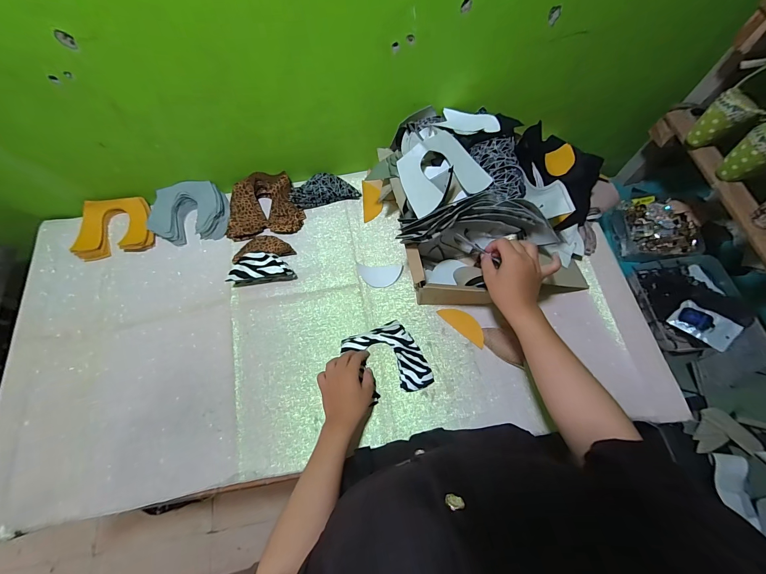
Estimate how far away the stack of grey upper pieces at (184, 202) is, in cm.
71.1
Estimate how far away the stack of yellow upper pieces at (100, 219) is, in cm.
71.2
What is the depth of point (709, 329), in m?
0.651
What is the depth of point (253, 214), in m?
0.685
